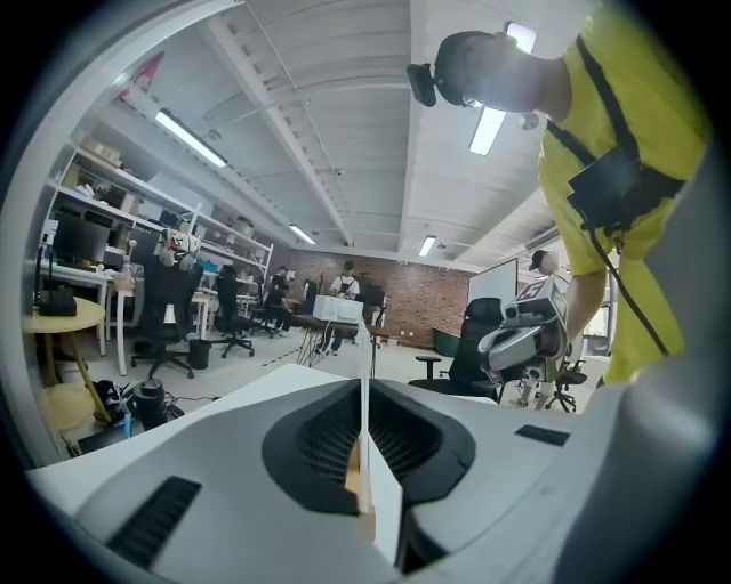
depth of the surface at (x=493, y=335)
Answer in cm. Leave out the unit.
22.8
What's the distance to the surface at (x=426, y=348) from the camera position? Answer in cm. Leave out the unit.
452.3
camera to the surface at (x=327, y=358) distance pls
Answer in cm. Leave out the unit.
279.7
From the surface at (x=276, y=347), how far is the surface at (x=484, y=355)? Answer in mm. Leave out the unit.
3162
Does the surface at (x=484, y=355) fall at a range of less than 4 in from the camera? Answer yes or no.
no
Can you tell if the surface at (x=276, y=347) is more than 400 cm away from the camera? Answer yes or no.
no
